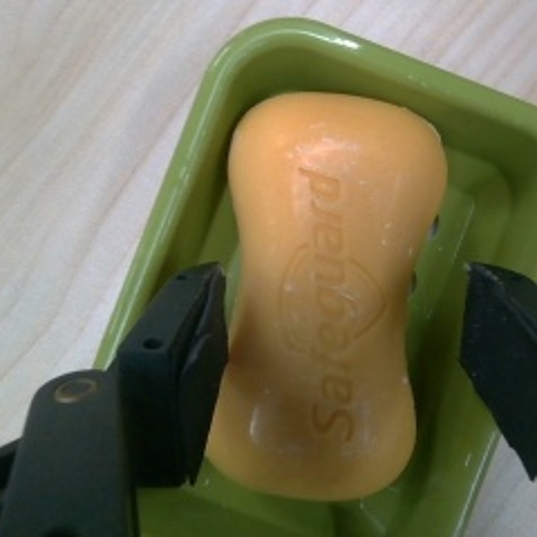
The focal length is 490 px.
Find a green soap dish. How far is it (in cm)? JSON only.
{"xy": [515, 193], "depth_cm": 12.4}
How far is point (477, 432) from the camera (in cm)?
11.0
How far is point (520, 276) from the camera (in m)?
0.10
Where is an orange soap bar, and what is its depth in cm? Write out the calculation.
Pixel: (334, 157)
Opposite edges: (298, 495), (345, 97)
Apparent size = √((345 - 298)² + (495 - 97)²) = 401 px
True size ≈ 8.7 cm
Distance = focal length · true size / apparent size = 490 · 8.7 / 401 = 10.6 cm
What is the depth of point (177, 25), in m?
0.14
